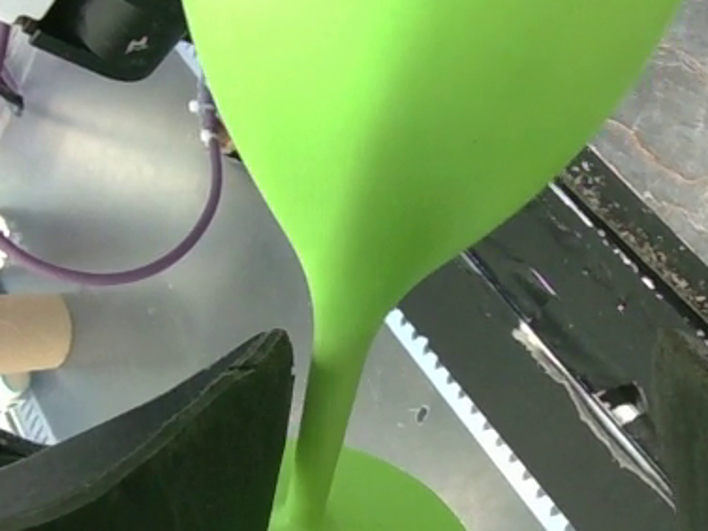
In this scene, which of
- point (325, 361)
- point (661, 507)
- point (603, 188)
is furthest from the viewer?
point (603, 188)

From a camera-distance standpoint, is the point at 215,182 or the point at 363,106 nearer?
the point at 363,106

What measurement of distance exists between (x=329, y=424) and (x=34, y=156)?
26.25 inches

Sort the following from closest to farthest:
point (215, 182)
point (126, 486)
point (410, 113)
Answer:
1. point (126, 486)
2. point (410, 113)
3. point (215, 182)

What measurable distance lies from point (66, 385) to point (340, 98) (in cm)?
65.9

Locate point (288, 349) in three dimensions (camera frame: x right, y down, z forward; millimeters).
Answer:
(-10, 14, 141)

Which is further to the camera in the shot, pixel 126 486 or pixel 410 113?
pixel 410 113

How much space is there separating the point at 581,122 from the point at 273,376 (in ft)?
0.202

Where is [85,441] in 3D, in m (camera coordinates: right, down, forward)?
(-0.030, 0.020, 0.099)

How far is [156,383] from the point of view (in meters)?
0.620

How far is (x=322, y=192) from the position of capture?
0.390 feet

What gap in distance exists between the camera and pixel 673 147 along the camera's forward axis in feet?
1.132

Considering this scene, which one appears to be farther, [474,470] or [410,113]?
[474,470]

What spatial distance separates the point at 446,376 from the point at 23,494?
1.191 feet

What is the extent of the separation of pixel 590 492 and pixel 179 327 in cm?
33.1

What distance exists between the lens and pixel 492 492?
413mm

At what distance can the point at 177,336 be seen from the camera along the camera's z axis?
602 mm

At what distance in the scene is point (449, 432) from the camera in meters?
0.432

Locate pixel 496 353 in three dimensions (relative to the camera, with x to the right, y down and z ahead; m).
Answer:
(0.074, 0.045, 0.409)

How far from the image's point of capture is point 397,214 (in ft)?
0.384

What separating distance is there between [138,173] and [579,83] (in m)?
0.567

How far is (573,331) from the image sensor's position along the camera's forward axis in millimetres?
380

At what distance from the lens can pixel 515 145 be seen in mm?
108
